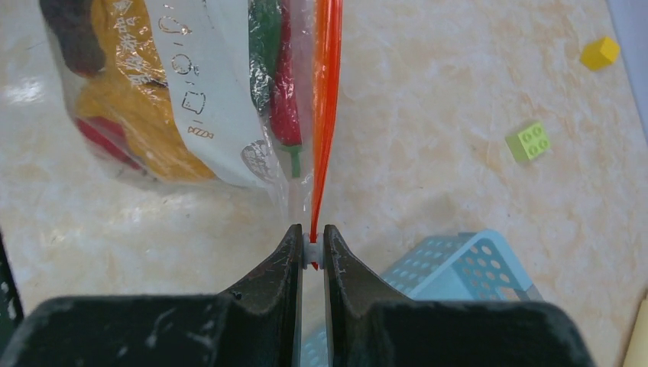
Of point (21, 34) and point (63, 37), the one nearer the lens is point (63, 37).
The camera is separated from point (80, 281) by two hundred sixty-five millimetres.
Point (539, 63) is at a depth of three hundred ninety-eight millimetres.
As far as I can tell, point (269, 33) is one hundred forty-four millimetres from the camera.
Seen from the camera, point (617, 312) lies at a depth of four hundred millimetres.
